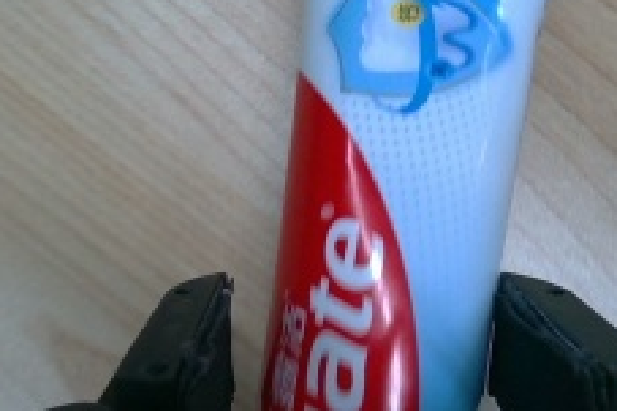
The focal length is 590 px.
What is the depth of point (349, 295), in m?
0.080
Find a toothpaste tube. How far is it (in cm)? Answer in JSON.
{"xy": [422, 25], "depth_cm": 8.3}
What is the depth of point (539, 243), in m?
0.124
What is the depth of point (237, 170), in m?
0.129
